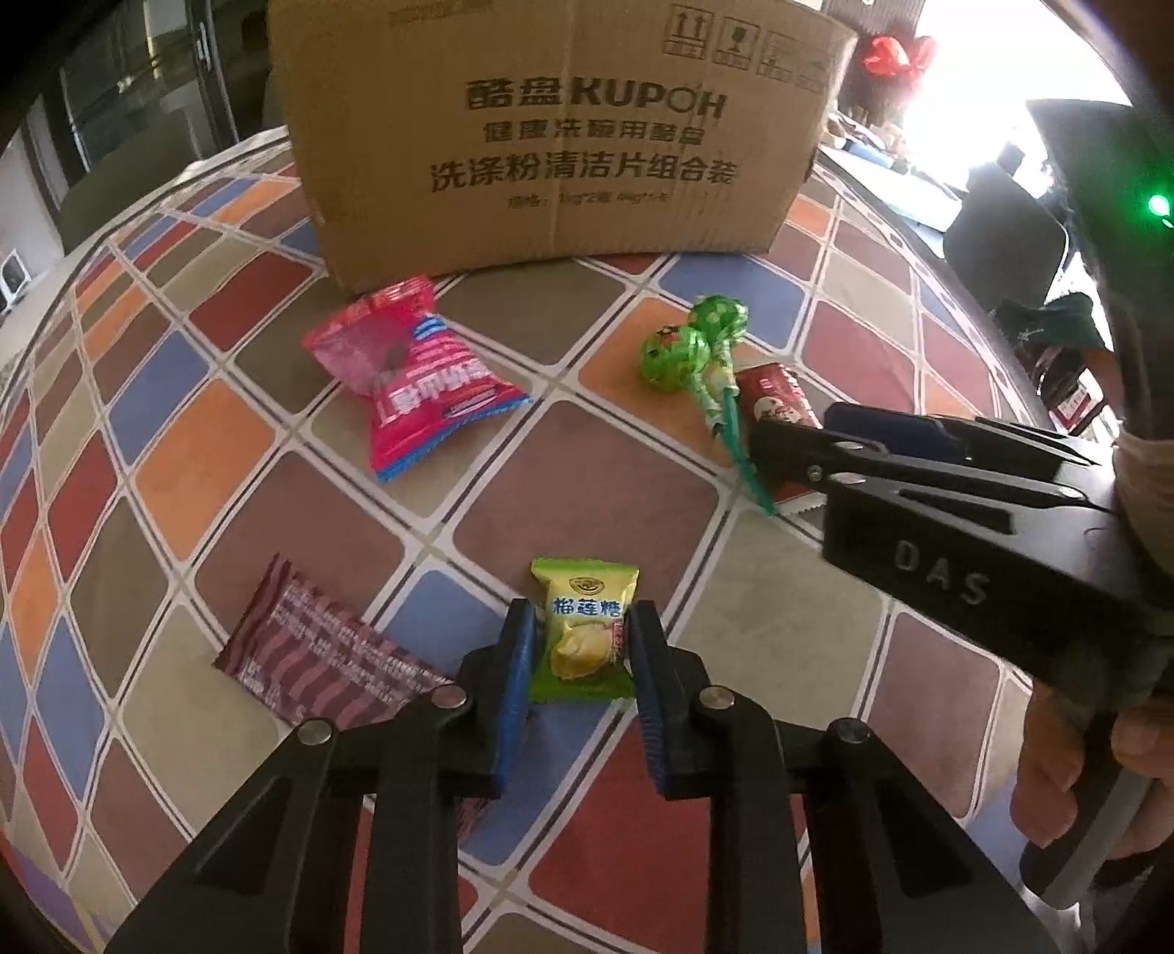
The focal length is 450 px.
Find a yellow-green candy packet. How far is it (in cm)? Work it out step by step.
Location: (588, 594)
Edges: (584, 698), (585, 559)
Size in pixels = sqrt((585 - 584)^2 + (698 - 559)^2) = 139 px
Actual size: about 3.9 cm
Depth = focal length * actual size / size in pixels = 450 * 3.9 / 139 = 12.6 cm
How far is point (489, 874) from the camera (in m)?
0.092
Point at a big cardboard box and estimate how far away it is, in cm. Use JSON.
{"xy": [458, 133], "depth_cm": 11.8}
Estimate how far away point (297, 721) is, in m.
0.102
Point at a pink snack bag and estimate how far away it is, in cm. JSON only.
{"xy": [385, 346], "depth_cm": 13.5}
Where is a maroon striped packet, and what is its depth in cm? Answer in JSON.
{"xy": [299, 650], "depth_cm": 10.7}
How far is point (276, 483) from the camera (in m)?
0.137
